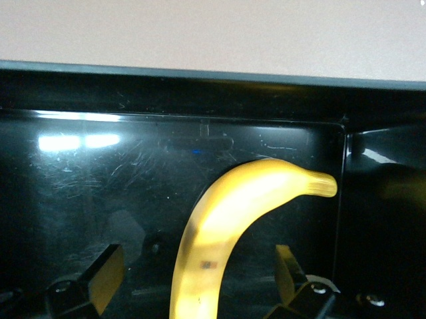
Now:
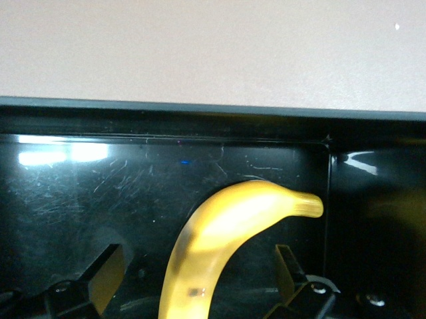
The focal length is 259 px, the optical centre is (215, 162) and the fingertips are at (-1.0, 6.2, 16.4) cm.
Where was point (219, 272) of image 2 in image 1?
[230, 249]
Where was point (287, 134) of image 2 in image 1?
[302, 112]
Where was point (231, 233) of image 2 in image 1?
[243, 210]
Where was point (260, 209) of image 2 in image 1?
[273, 186]
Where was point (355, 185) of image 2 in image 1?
[371, 165]
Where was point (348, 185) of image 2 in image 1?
[363, 166]
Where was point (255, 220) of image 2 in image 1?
[267, 198]
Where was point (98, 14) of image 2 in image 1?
out of view
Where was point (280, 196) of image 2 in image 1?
[293, 174]
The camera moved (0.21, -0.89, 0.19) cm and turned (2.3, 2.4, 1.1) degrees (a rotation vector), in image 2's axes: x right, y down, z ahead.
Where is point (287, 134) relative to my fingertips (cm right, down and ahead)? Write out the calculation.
Same point in image 1: (302, 112)
Lens distortion: small
With the camera's turn undone = (302, 112) rotated by (-2.3, -2.4, -1.1) degrees = (289, 122)
Parallax in y = 122 - 134 = -12 px
Pixels from centre = 122 - 162 = -40 px
Depth = (focal length * move down - pixels from centre * move ahead) / parallax = (259 * (-0.89) - (-40) * 0.19) / (-12) = (-230.51 - (-7.6)) / (-12) = -222.91 / (-12) = 18.6 cm
Right of the camera = (x - centre x) * depth / focal length = (287 - 215) * 18.6 / 259 = 5.2 cm
Down from the camera = (y - centre y) * depth / focal length = (134 - 162) * 18.6 / 259 = -2.0 cm
From the fingertips = (right, down, depth) - fingertips = (5.2, -2.0, 18.6) - (-1.0, 6.2, 16.4) = (6.2, -8.2, 2.2) cm
Between the fingers? no
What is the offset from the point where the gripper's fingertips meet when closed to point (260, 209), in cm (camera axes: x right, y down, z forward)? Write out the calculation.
Same point in image 1: (273, 186)
Lens distortion: small
With the camera's turn undone = (273, 186) rotated by (-2.3, -2.4, -1.1) degrees = (262, 195)
Parallax in y = 195 - 209 = -14 px
Pixels from centre = 195 - 162 = 33 px
Depth = (focal length * move down - pixels from centre * move ahead) / parallax = (259 * (-0.89) - 33 * 0.19) / (-14) = (-230.51 - 6.27) / (-14) = -236.78 / (-14) = 16.9 cm
Right of the camera = (x - centre x) * depth / focal length = (260 - 215) * 16.9 / 259 = 2.9 cm
Down from the camera = (y - centre y) * depth / focal length = (209 - 162) * 16.9 / 259 = 3.1 cm
From the fingertips = (right, down, depth) - fingertips = (2.9, 3.1, 16.9) - (-1.0, 6.2, 16.4) = (3.9, -3.1, 0.5) cm
Between the fingers? no
